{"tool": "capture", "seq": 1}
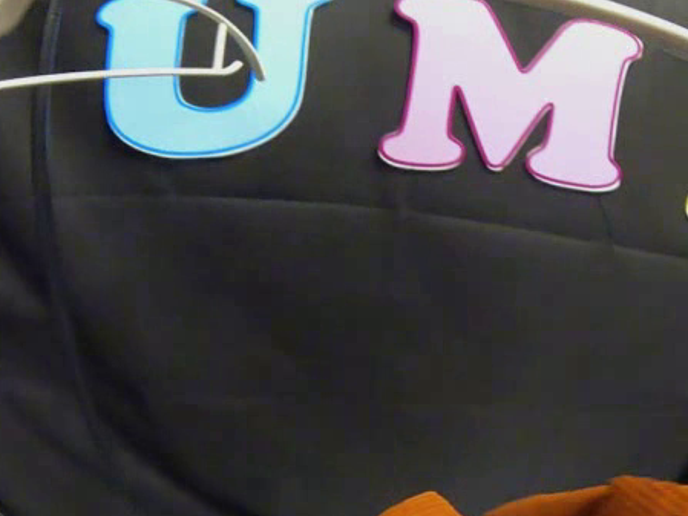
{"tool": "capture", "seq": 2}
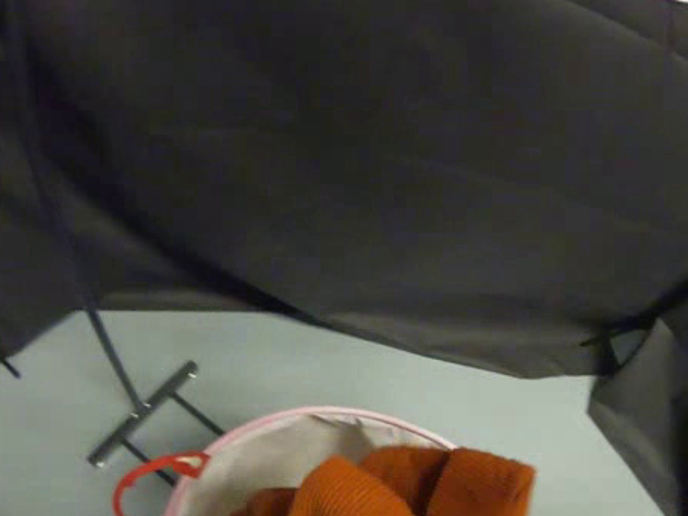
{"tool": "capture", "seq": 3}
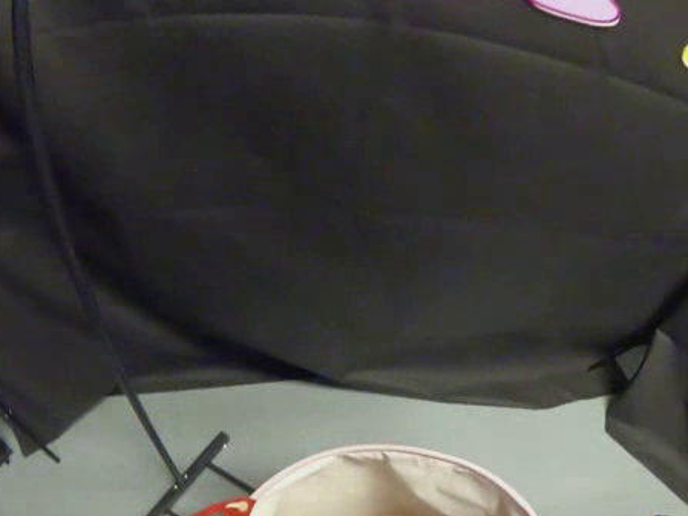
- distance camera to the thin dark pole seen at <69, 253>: 20.4 inches.
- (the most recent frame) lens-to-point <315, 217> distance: 29.8 inches.
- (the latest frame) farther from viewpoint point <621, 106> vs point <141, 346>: Point <141, 346>.
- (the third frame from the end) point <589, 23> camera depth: 20.9 inches.
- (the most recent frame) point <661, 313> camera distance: 34.3 inches.
